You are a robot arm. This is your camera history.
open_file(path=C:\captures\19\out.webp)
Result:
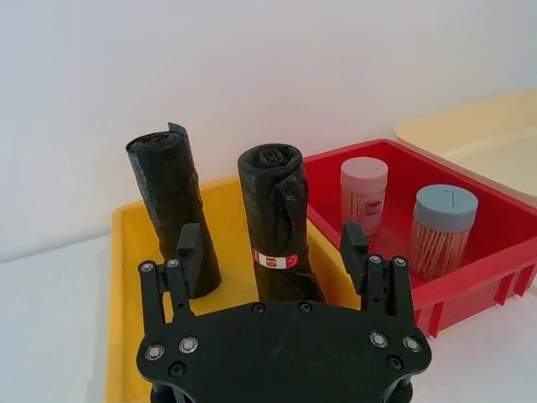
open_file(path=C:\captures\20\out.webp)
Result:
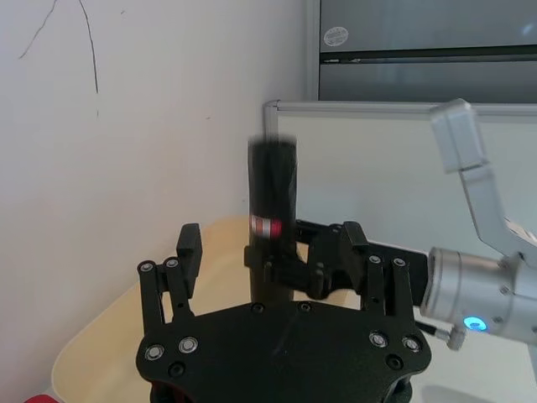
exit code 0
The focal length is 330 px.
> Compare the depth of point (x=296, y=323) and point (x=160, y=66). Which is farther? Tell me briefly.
That would be point (x=160, y=66).
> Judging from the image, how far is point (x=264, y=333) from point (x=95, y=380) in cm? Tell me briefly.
34.4 cm or so.
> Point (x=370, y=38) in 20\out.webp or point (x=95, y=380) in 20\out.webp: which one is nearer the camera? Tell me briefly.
point (x=95, y=380) in 20\out.webp
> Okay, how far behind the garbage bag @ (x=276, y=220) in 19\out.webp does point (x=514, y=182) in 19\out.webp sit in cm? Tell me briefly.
Close to 24.7 cm.
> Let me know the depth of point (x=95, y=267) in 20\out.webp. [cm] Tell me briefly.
Depth: 43.8 cm.
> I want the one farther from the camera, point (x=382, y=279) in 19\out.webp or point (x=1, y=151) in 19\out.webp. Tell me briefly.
Probably point (x=1, y=151) in 19\out.webp.
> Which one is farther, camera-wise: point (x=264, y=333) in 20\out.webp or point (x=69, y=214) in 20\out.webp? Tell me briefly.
Probably point (x=69, y=214) in 20\out.webp.
